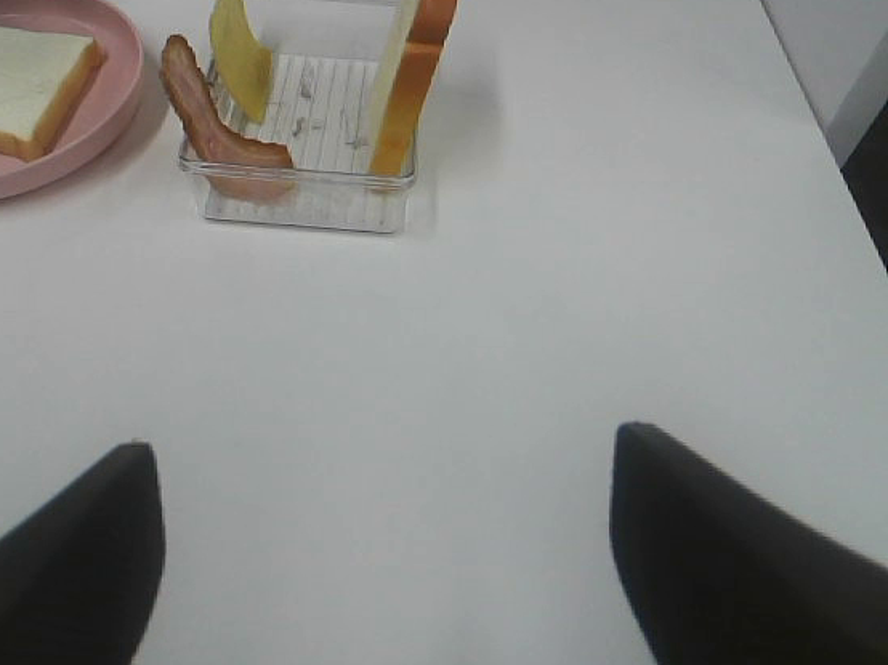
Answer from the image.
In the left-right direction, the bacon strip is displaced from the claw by 8.3 centimetres left.
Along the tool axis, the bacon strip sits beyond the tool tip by 35.9 centimetres.
